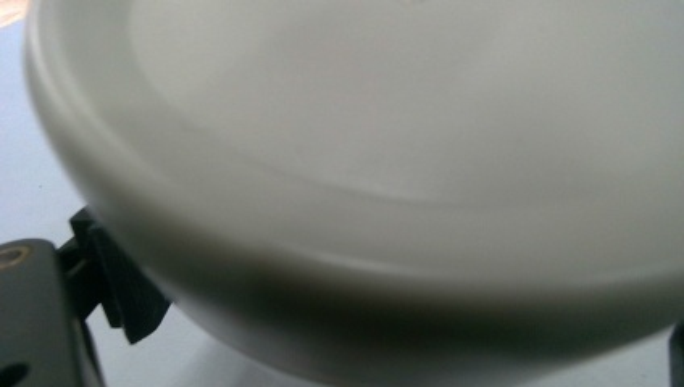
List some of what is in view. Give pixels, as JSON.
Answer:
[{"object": "bowl", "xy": [387, 162]}]

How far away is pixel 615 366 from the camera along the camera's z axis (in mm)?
99

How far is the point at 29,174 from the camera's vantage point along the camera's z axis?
0.516ft

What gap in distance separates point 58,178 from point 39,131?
3.4cm

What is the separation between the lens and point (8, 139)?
6.59 inches

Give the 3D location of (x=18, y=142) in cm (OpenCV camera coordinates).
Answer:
(-15.5, -2.5, 16.7)

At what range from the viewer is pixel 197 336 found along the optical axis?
124 mm

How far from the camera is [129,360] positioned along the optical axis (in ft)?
0.388

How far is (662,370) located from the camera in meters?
0.098

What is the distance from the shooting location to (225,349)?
0.399 feet

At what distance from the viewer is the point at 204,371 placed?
4.61 inches

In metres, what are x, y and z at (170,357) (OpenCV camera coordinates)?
(-0.059, 0.056, 0.119)
